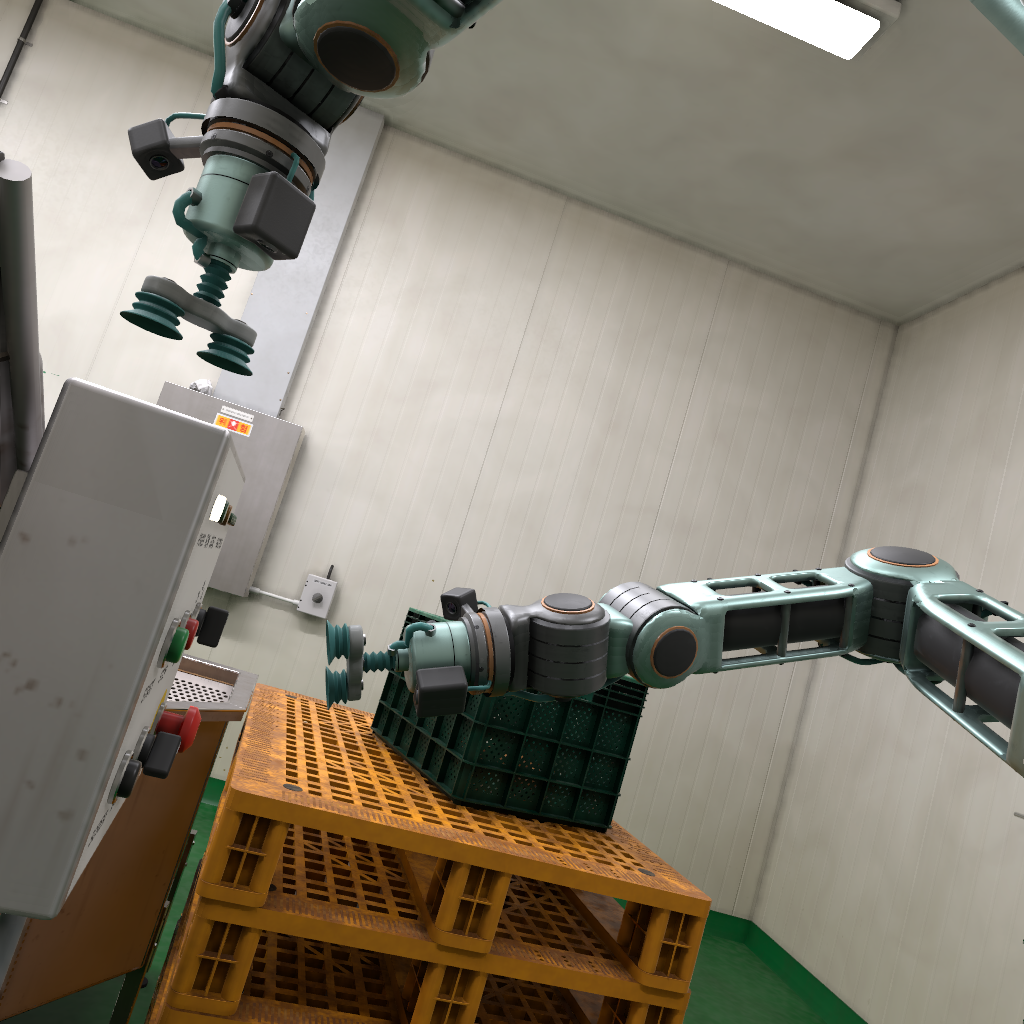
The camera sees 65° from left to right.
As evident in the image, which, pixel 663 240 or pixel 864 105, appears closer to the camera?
pixel 864 105

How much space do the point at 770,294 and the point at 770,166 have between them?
3.398ft

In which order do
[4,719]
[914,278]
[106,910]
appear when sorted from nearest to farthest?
1. [4,719]
2. [106,910]
3. [914,278]

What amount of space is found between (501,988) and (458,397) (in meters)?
3.176

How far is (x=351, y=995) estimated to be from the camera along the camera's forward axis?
128.2 cm

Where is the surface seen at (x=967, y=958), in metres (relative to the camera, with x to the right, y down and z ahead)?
(1.672, 1.639, 2.936)

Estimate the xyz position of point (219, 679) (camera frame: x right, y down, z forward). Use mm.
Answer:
(-836, 479, 2287)

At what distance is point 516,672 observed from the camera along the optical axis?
0.629 meters

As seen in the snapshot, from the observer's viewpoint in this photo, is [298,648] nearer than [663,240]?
Yes

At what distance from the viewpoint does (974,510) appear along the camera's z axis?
364.8 cm

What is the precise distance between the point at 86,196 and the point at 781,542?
4.087 metres

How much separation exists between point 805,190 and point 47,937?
3.975m

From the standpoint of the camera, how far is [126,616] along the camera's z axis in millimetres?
502

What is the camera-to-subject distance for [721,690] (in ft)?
14.353

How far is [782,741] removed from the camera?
4411mm

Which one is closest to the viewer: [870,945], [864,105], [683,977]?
[683,977]

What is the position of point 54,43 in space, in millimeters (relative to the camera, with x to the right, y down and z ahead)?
(-2319, -2375, 4055)

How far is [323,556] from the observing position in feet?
13.343

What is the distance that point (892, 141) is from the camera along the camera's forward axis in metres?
3.320

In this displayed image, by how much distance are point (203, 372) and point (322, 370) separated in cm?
58.7

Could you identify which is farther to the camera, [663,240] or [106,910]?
[663,240]

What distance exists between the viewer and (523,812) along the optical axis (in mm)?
1479

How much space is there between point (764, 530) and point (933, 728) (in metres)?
1.391
